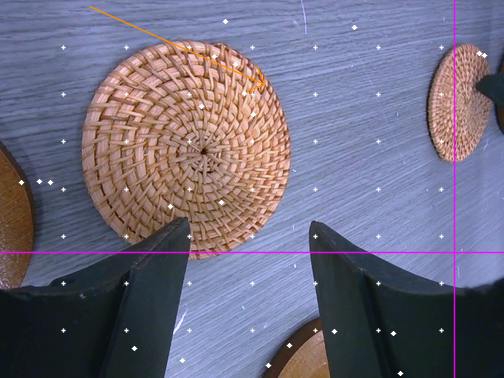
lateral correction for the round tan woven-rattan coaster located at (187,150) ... 0.029m left
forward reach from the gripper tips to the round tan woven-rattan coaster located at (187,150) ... 0.025m
